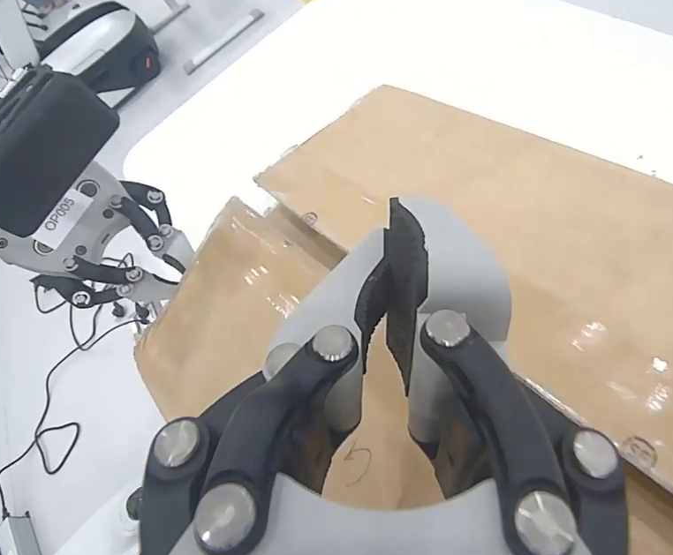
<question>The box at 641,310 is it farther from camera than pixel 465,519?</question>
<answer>yes</answer>
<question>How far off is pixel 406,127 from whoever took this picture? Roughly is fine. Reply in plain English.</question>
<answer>Along the camera's viewing axis, pixel 406,127 is 25 cm out.</answer>
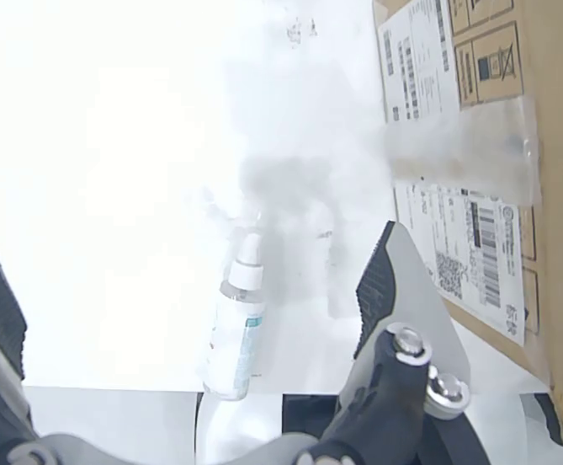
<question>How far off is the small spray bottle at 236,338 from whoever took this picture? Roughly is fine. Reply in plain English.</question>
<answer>Along the camera's viewing axis, the small spray bottle at 236,338 is 33 cm out.</answer>
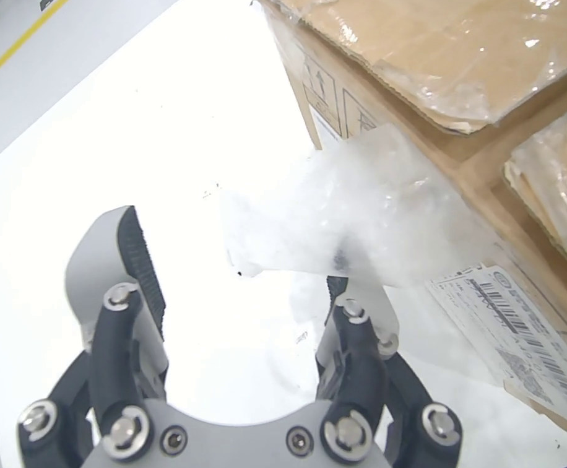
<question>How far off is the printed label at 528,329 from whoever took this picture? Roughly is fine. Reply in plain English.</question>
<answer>Along the camera's viewing axis, the printed label at 528,329 is 12 cm out.</answer>
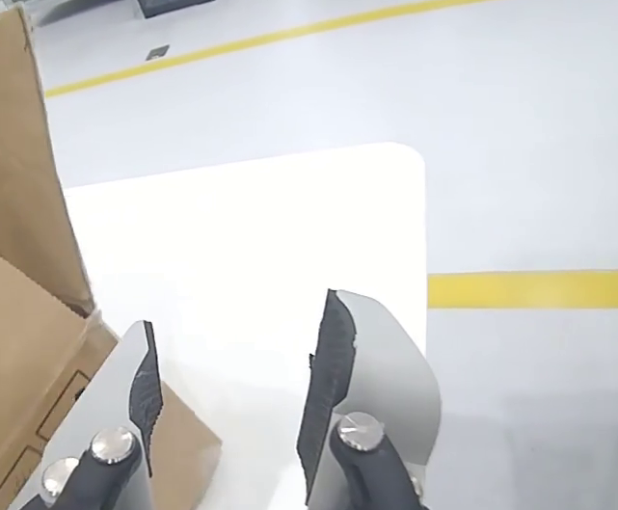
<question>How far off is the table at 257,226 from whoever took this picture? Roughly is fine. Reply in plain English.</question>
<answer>Along the camera's viewing axis, the table at 257,226 is 48 cm out.</answer>
